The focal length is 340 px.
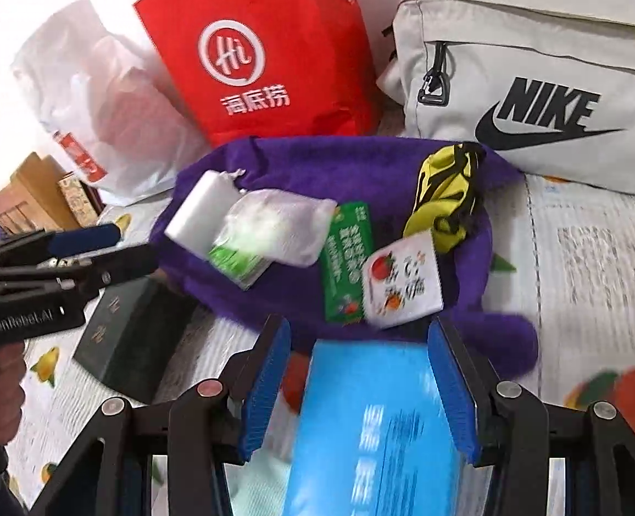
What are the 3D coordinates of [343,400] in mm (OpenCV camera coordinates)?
(12, 76, 169)

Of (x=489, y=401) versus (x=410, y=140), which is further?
(x=410, y=140)

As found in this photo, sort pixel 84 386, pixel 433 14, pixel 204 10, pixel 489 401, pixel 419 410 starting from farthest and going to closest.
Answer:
pixel 84 386 → pixel 204 10 → pixel 433 14 → pixel 419 410 → pixel 489 401

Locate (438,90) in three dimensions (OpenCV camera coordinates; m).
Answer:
(0.113, -0.160, 0.281)

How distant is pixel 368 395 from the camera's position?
165mm

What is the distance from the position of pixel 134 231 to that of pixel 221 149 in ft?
0.60

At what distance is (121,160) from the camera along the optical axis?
40.0cm

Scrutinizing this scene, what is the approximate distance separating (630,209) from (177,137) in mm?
563

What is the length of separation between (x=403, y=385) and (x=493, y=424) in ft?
0.32

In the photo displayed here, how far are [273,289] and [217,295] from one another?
52mm

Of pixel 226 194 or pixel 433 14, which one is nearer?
pixel 433 14

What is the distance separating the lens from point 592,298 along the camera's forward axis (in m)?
0.19

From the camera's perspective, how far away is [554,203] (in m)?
0.25

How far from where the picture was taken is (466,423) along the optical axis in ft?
0.23

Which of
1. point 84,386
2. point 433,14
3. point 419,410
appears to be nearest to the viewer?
point 419,410

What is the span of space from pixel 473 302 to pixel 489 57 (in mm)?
213

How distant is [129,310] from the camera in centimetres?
26.4

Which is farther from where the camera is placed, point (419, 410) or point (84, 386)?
point (84, 386)

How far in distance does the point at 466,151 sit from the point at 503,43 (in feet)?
0.36

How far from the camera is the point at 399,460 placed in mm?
139

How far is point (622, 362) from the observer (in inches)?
6.17

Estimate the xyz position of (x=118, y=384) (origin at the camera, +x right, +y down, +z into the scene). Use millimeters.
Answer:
(-173, 109, 240)

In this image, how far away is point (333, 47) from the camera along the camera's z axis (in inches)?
11.27
